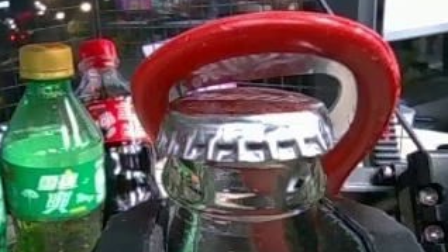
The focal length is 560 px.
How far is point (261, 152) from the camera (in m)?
0.083
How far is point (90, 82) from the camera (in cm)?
43.3
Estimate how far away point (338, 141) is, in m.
0.106
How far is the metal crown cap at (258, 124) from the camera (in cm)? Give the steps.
True span ≈ 2.7 cm
Edge pixels: (162, 124), (330, 124)
Span in the image = 330 − 162 = 168 px
Depth = focal length × true span ÷ span in the image = 560 × 2.7 ÷ 168 = 9.0 cm
